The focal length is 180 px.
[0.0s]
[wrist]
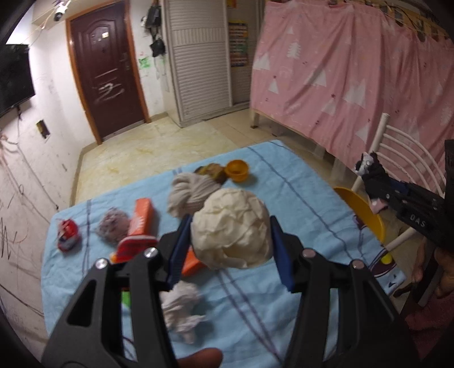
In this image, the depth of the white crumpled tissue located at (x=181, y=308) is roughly 13.7 centimeters.
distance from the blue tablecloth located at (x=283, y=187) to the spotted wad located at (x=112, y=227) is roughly 28.7 centimeters
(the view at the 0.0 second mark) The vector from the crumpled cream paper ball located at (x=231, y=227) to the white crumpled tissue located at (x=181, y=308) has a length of 12.7 centimeters.
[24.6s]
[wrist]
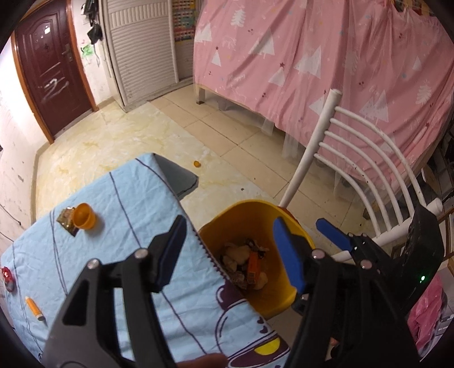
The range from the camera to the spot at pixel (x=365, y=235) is 16.6 centimeters.
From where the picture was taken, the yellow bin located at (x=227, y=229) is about 41.7 centimeters away.
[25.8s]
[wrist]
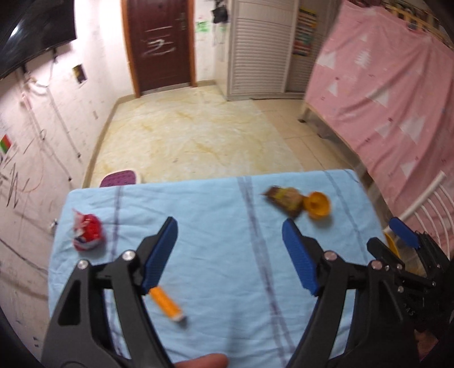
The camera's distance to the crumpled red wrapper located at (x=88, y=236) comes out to 17.0 centimeters.
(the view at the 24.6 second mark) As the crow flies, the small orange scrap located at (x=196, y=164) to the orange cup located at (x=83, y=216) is 109.0 centimeters.
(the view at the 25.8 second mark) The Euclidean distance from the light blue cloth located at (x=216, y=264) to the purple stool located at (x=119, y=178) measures 115.7 centimeters.
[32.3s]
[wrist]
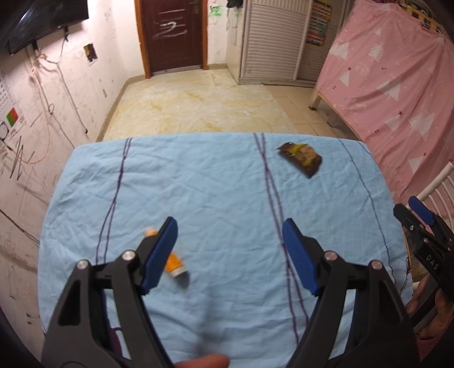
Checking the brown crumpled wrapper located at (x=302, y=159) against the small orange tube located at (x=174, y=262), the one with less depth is the small orange tube.
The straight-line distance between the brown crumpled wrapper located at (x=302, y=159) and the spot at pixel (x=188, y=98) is 174.2 centimeters.
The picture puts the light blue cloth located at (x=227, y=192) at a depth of 20.5 centimeters.
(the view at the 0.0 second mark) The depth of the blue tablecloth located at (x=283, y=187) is 29.3 centimeters.
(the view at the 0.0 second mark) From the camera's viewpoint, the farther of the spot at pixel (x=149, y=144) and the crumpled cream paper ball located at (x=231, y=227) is the spot at pixel (x=149, y=144).
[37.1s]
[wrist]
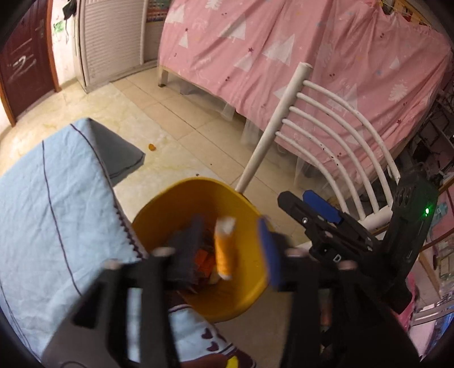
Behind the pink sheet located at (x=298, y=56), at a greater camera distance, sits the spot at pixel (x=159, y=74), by 63.8 centimeters.
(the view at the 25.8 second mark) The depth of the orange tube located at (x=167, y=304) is 14.5 centimeters.
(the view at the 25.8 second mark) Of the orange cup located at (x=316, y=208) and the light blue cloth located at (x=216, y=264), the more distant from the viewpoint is the orange cup.
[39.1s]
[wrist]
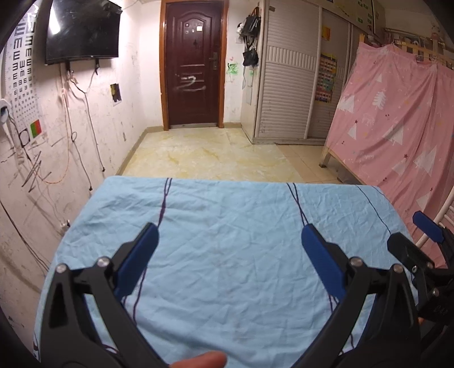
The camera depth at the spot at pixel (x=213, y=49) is 190.2 centimeters.
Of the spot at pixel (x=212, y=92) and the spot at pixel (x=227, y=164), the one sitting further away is the spot at pixel (x=212, y=92).
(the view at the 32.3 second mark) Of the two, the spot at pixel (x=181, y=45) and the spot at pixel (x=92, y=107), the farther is the spot at pixel (x=181, y=45).
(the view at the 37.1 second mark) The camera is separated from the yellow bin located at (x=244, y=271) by 33.3 centimeters.
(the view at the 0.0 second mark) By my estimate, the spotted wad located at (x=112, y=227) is 21.0 centimeters from the camera.
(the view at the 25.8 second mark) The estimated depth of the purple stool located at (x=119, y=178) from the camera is 106.2 centimeters.
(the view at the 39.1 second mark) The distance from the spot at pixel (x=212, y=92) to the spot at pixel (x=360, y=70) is 194.4 centimeters.
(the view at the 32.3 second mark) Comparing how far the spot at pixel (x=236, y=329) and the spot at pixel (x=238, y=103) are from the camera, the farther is the spot at pixel (x=238, y=103).
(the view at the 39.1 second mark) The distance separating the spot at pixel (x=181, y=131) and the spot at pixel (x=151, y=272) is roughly 246.4 centimeters.
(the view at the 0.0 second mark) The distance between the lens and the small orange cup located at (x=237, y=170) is 31.4 centimeters.
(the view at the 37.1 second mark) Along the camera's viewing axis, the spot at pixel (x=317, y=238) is 11.2 centimeters out.
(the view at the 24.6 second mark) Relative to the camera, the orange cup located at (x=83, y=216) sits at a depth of 19.6 centimeters.
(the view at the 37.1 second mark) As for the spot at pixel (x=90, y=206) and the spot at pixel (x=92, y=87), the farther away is the spot at pixel (x=92, y=87).
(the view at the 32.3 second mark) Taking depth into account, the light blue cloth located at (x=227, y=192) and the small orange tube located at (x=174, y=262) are 9.9 centimeters apart.
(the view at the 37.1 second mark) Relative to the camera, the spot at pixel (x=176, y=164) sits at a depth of 108.6 centimeters.
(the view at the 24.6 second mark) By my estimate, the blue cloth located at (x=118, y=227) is 20.6 centimeters from the camera.
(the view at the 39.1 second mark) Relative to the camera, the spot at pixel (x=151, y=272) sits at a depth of 15.4 centimeters.
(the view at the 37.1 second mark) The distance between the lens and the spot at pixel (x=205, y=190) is 32.7 centimeters.
